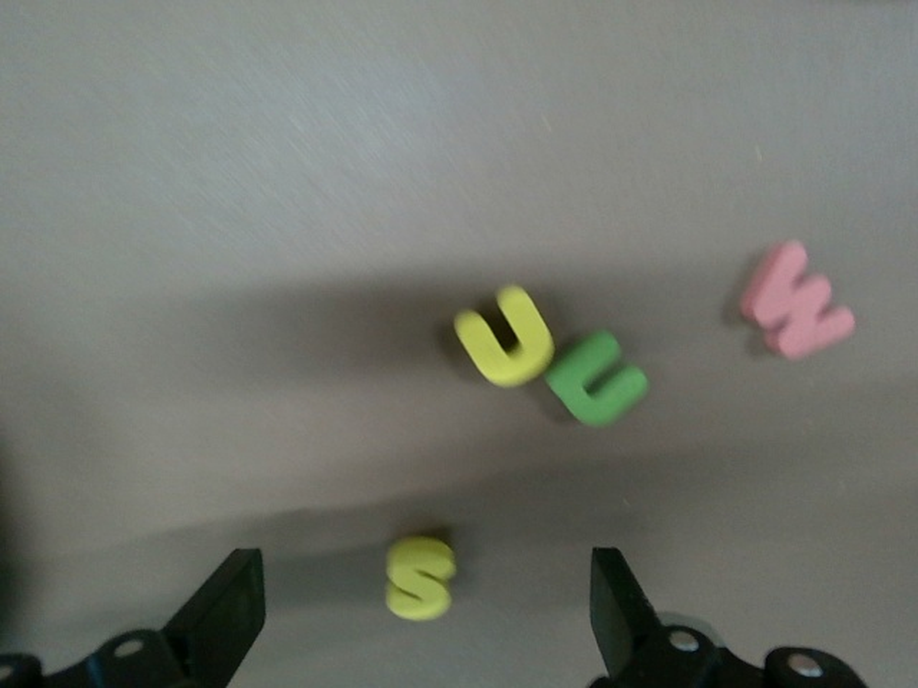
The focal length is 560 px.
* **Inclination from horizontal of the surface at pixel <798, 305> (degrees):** 1 degree
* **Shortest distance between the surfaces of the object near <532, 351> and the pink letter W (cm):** 6.0 cm
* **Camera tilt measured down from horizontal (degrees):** 77 degrees
